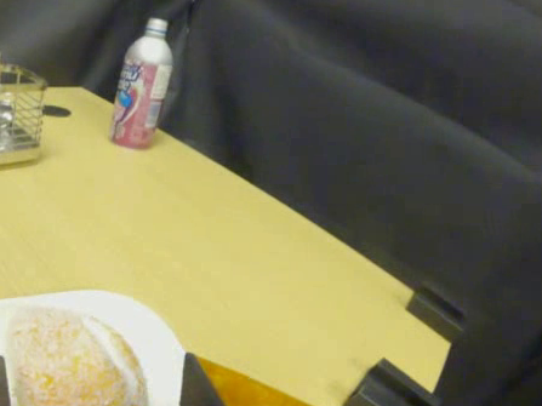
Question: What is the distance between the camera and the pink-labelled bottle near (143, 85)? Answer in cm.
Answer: 46.6 cm

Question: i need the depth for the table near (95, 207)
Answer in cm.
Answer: 34.7 cm

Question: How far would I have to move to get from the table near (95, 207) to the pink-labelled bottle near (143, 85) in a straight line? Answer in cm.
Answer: 21.5 cm

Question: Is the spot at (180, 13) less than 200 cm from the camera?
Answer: Yes

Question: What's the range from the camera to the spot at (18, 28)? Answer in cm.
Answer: 52.7 cm

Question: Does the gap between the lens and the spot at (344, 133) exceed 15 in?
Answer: Yes

